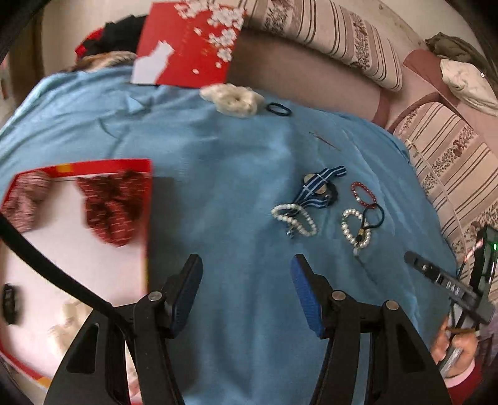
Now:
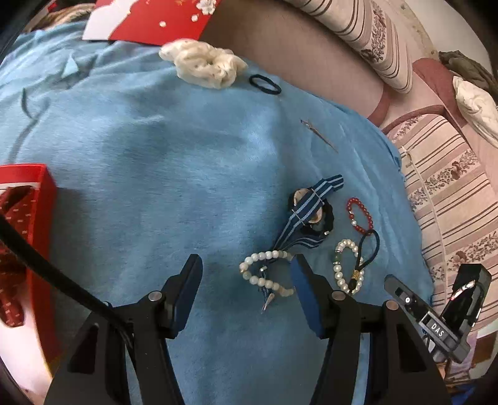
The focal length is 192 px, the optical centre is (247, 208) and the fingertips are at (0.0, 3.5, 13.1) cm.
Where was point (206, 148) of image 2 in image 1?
[245, 153]
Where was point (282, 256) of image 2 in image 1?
[297, 208]
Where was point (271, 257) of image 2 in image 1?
[291, 207]
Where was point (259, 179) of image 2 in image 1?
[280, 169]
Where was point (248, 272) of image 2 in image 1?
[276, 213]
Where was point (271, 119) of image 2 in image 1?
[285, 133]
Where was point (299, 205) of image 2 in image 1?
[308, 183]
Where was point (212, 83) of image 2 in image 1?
[242, 114]
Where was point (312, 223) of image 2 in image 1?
[319, 194]
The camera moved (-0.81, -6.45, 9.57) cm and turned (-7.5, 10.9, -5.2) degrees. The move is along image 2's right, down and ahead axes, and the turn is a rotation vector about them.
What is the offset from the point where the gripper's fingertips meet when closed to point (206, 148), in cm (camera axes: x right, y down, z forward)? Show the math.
In image 1: (245, 153)
Lens distortion: small
Without the rotation = (245, 153) rotated by (7.5, -10.9, 5.2) degrees = (214, 122)
Shift in y = 122 - 148 = -26 px
Pixels from centre = 122 - 208 = -86 px
Depth = (focal length · move down - pixels from centre · move ahead) / shift = (192 · (-6.45) - (-86) · 9.57) / (-26) = (-1238.4 - (-823.02)) / (-26) = -415.38 / (-26) = 16.0 cm
Right of the camera ≈ -3.6 cm
Down from the camera ≈ -5.3 cm
From the fingertips = (right, down, depth) - fingertips = (-3.6, -5.3, 16.0) - (0.0, 3.5, 13.1) = (-3.6, -8.8, 2.9) cm
Would the fingertips close on that exact spot? no
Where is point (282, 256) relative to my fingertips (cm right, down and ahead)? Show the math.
In image 1: (297, 208)
Lens distortion: small
Without the rotation = (297, 208) rotated by (7.5, -10.9, 5.2) degrees = (261, 186)
Shift in y = 186 - 256 = -70 px
Pixels from centre = 186 - 208 = -22 px
Depth = (focal length · move down - pixels from centre · move ahead) / shift = (192 · (-6.45) - (-22) · 9.57) / (-70) = (-1238.4 - (-210.54)) / (-70) = -1027.86 / (-70) = 14.7 cm
Right of the camera = (x - centre x) · depth / focal length = (282 - 247) · 14.7 / 192 = 2.7 cm
Down from the camera = (y - centre y) · depth / focal length = (256 - 208) · 14.7 / 192 = 3.7 cm
From the fingertips = (right, down, depth) - fingertips = (2.7, 3.7, 14.7) - (0.0, 3.5, 13.1) = (2.7, 0.2, 1.6) cm
Would the fingertips close on that exact spot? maybe
